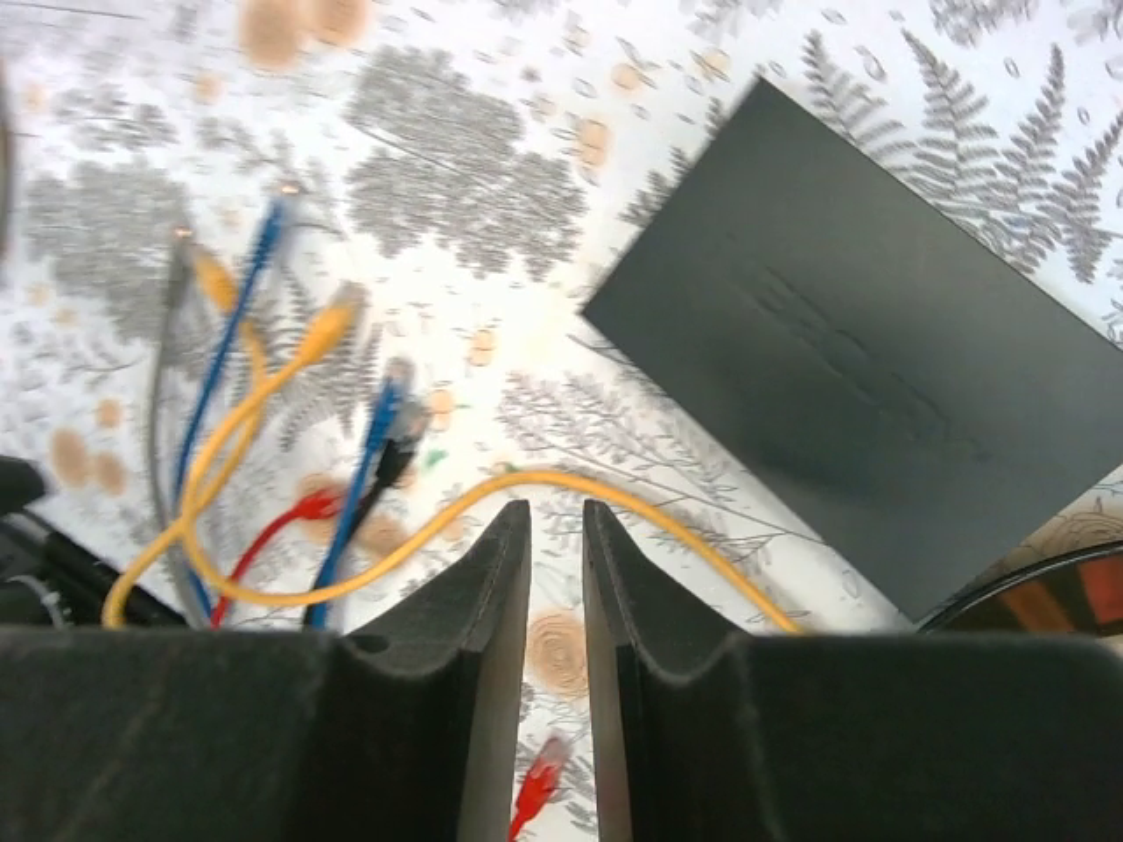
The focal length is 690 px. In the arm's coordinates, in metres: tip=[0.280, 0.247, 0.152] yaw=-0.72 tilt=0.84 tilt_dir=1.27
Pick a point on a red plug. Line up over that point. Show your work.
Red plug: pixel (539, 784)
Spot straight below the gripper: (704, 440)
Error right in the image ≈ -0.072 m
Error up in the image ≈ -0.165 m
Image right, in the arm's axes = (cos(yaw), sin(yaw)) = (cos(-0.72), sin(-0.72)) = (0.752, -0.659)
Image up, in the arm's axes = (-sin(yaw), cos(yaw)) = (0.659, 0.752)
Move = error right × image right + error up × image up = -0.072 × (0.752, -0.659) + (-0.165) × (0.659, 0.752) = (-0.163, -0.077) m
Goal = tip + move = (0.280, 0.247) + (-0.163, -0.077) = (0.117, 0.170) m
Length of the move = √((-0.163)² + (-0.077)²) = 0.180 m
Already lined up (within 0.02 m)? 0.180 ≥ 0.02, so no
